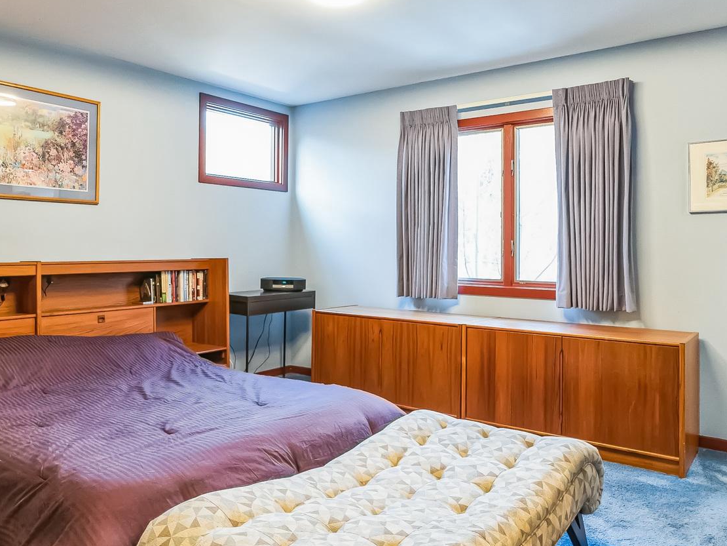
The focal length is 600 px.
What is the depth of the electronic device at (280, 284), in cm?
506.0
